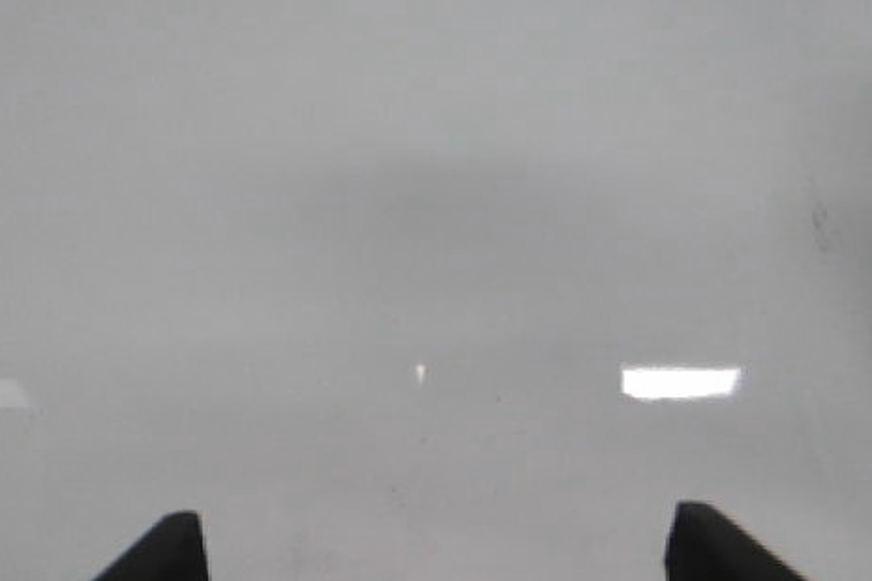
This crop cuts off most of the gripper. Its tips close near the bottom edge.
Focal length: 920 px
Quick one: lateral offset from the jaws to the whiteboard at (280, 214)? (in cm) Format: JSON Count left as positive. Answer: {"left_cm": 5.0}
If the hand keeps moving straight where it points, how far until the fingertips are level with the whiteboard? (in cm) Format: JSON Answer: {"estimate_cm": 18.6}
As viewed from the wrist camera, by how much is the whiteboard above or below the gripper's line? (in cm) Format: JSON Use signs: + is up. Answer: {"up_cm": 0.2}
